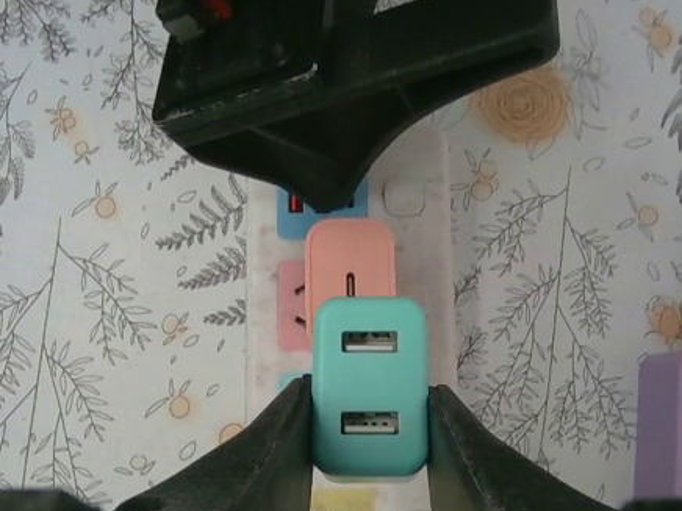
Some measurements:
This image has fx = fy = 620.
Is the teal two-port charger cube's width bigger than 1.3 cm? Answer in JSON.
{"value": true}
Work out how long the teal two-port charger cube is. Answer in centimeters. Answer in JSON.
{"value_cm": 3.9}
